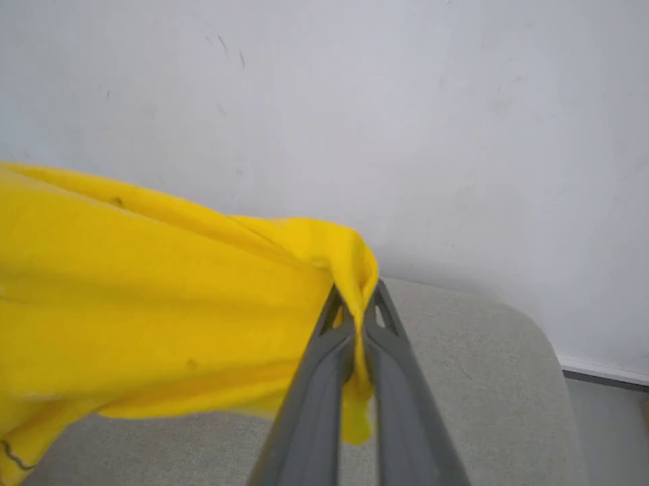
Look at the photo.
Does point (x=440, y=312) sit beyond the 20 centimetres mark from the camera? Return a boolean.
true

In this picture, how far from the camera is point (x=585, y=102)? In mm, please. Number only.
286

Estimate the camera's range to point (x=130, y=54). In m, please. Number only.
0.368

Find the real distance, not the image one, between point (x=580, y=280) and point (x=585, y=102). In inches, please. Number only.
12.0

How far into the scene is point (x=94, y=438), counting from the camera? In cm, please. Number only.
28.6

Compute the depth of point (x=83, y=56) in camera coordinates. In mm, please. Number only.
384

